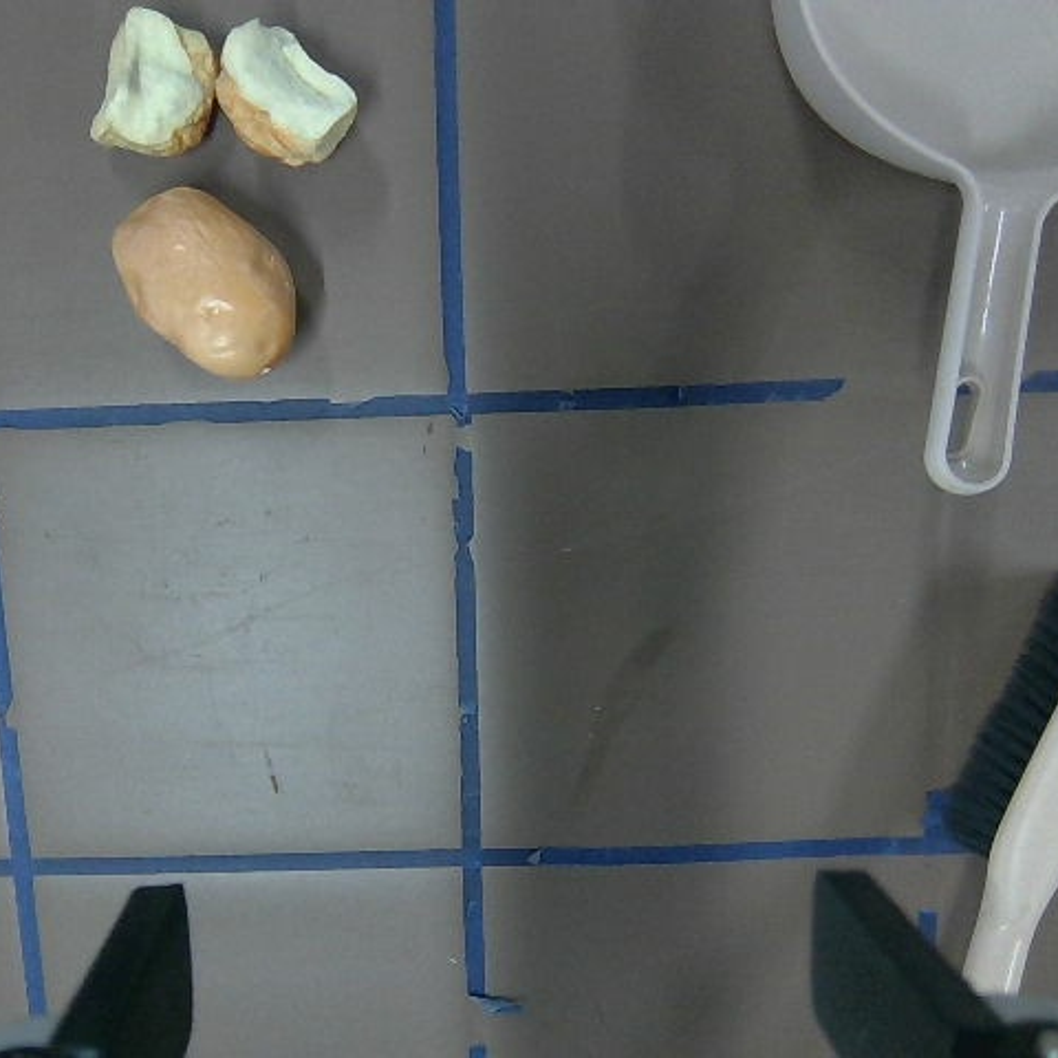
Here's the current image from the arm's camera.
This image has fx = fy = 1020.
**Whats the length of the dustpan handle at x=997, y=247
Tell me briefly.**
Maybe 4.9 inches.

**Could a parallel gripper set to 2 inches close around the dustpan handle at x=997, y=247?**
yes

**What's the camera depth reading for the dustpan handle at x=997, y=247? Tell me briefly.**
Somewhere near 16.3 inches.

